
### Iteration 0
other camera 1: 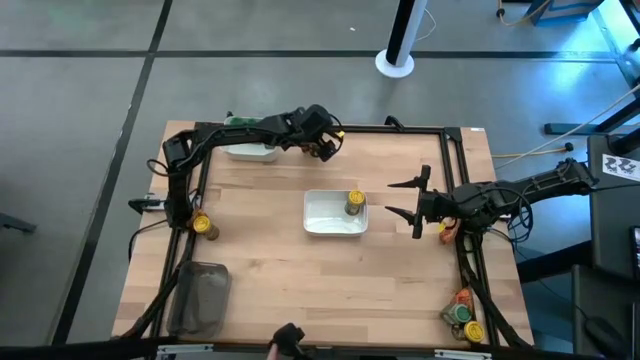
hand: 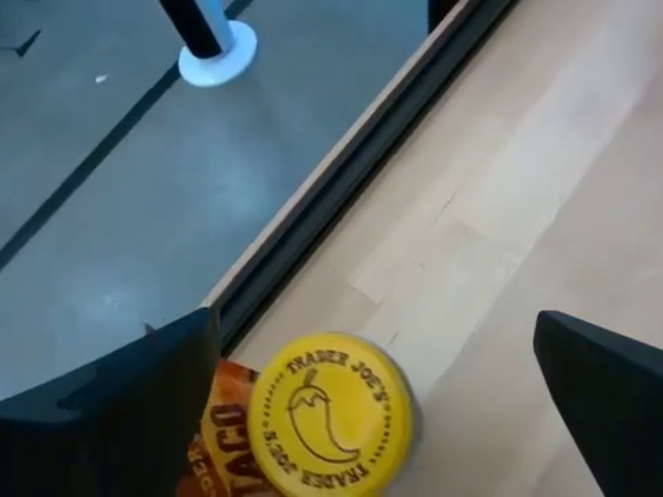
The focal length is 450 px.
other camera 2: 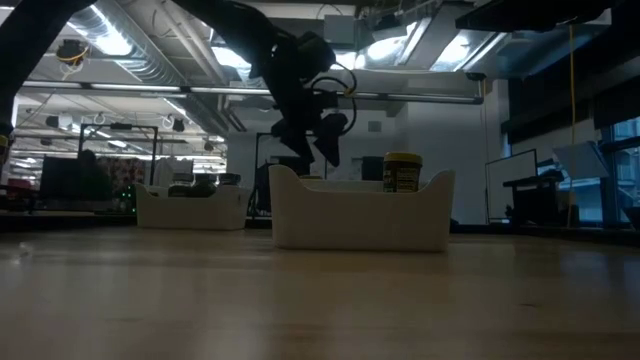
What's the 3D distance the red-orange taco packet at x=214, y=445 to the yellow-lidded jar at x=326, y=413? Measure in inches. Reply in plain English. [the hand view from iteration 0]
1.7 in
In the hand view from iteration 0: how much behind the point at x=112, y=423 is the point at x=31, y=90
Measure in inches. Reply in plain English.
About 66.2 in.

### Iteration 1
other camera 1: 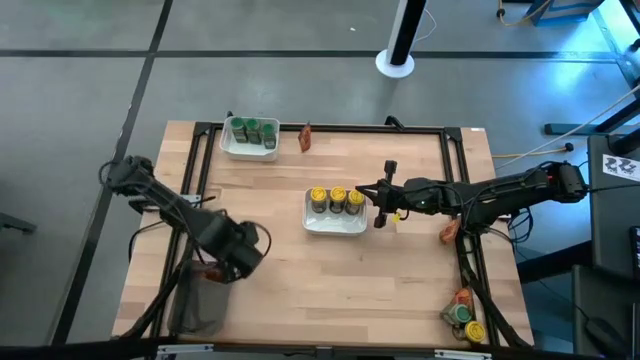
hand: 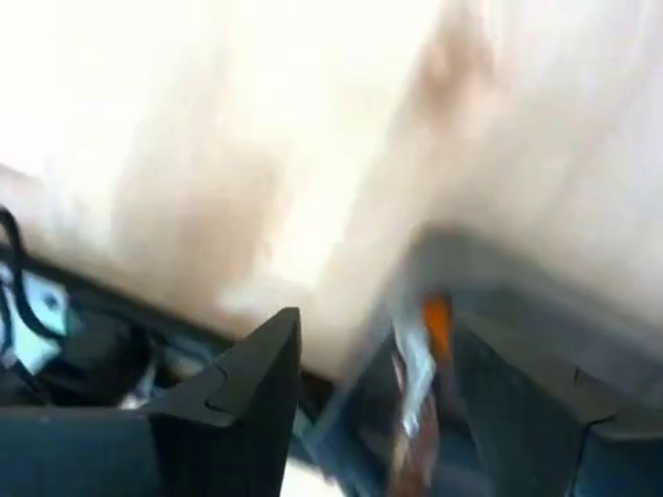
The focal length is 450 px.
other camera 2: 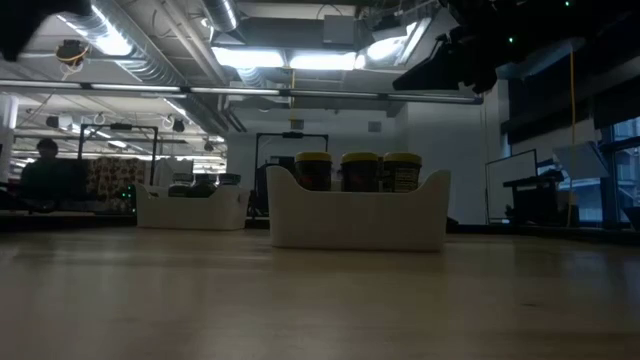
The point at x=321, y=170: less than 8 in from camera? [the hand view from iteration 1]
No
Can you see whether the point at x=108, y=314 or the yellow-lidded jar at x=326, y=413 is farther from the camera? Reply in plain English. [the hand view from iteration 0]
I think the point at x=108, y=314.
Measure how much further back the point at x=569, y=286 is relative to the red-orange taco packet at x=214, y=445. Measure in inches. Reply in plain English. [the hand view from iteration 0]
Close to 3.4 in.
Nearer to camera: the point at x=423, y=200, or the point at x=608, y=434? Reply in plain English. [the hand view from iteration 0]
The point at x=608, y=434 is closer.
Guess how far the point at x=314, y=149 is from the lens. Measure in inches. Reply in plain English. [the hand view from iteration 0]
It's roughly 52.7 in from the lens.
